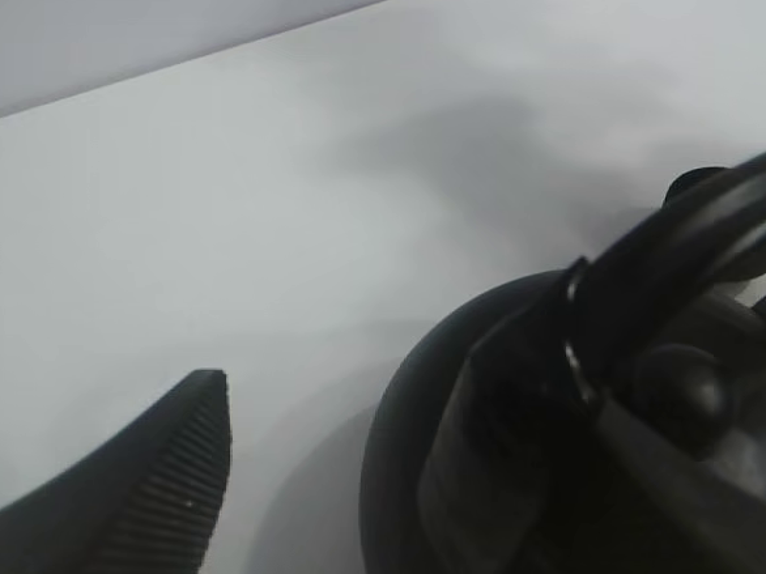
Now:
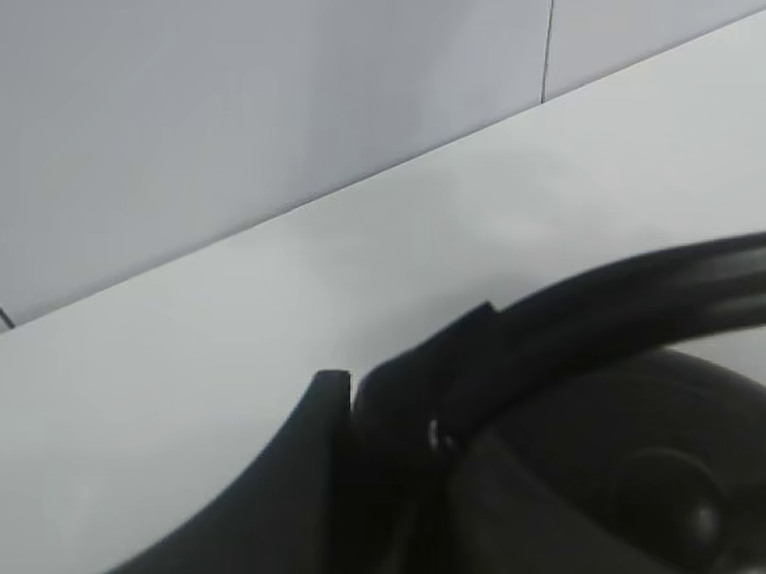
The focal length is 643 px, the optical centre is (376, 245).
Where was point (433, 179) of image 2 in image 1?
[424, 15]
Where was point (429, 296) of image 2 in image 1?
[414, 115]
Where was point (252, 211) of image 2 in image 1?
[233, 30]
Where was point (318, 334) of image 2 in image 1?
[297, 143]
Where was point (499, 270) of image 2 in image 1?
[488, 95]
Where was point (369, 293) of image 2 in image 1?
[352, 111]
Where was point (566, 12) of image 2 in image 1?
out of view
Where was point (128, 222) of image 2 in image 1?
[100, 19]
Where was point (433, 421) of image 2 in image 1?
on the gripper
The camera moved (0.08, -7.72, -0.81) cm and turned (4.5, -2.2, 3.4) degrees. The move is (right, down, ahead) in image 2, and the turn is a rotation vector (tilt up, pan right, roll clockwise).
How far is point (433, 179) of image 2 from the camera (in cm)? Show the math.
In image 1: (424, 15)
Lens distortion: small
With the camera's turn undone = (424, 15) rotated by (-4.5, 2.2, -3.4) degrees = (435, 67)
Shift in y = 67 - 179 = -112 px
Pixels from centre = 67 - 245 = -178 px
Depth = (focal length * move down - pixels from centre * move ahead) / shift = (643 * (-7.72) - (-178) * (-0.81)) / (-112) = (-4963.96 - 144.18) / (-112) = -5108.14 / (-112) = 45.6 cm
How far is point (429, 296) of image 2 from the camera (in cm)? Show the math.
In image 1: (414, 115)
Lens distortion: small
With the camera's turn undone = (414, 115) rotated by (-4.5, 2.2, -3.4) degrees = (432, 164)
Shift in y = 164 - 296 = -132 px
Pixels from centre = 164 - 245 = -81 px
Depth = (focal length * move down - pixels from centre * move ahead) / shift = (643 * (-7.72) - (-81) * (-0.81)) / (-132) = (-4963.96 - 65.61) / (-132) = -5029.57 / (-132) = 38.1 cm
